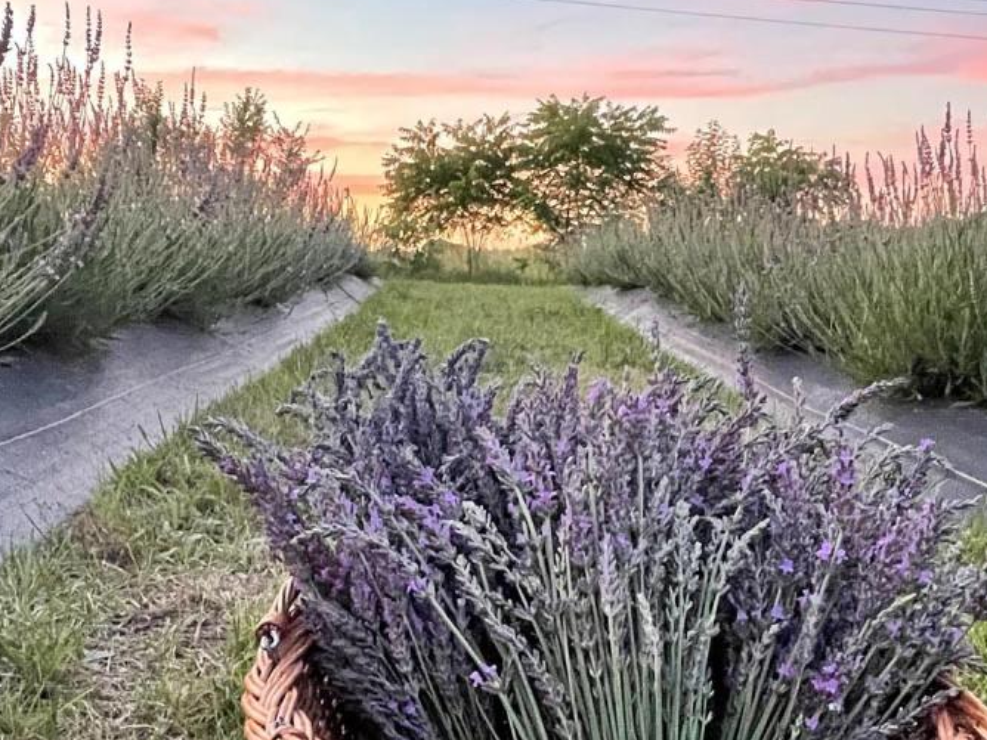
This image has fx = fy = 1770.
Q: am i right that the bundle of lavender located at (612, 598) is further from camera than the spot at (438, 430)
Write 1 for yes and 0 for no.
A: 0
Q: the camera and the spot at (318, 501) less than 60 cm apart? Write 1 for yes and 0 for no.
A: 0
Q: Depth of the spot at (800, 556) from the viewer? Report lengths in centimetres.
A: 104.7 cm
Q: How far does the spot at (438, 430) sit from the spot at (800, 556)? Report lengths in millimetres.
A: 264 mm
